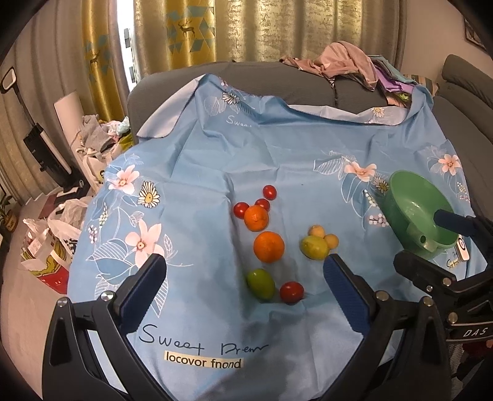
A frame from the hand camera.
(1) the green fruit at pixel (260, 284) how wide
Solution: about 0.033 metres
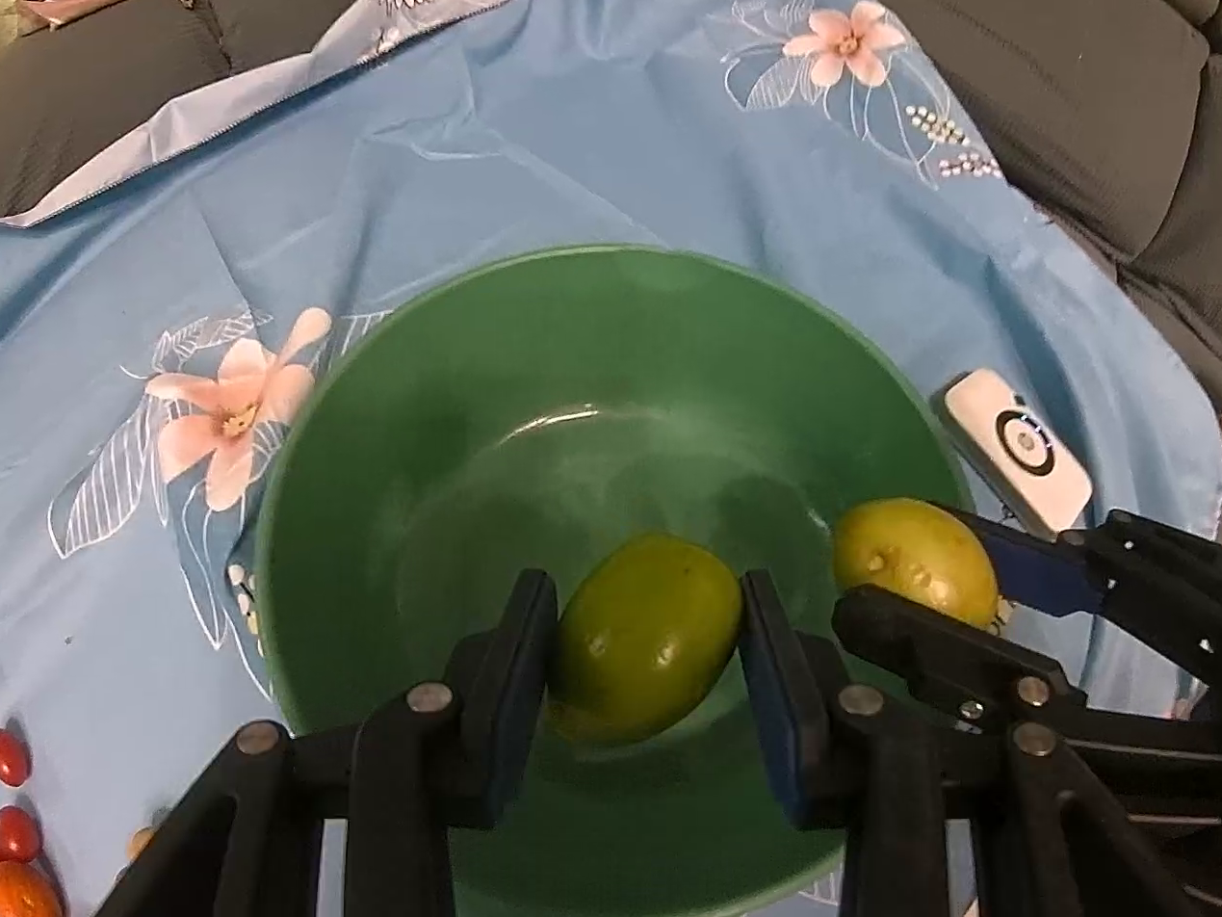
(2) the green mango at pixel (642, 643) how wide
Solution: about 0.032 metres
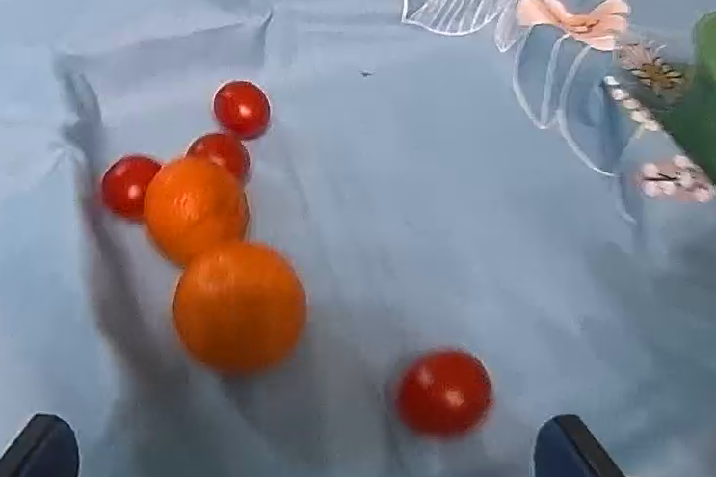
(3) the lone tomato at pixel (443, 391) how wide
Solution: about 0.032 metres
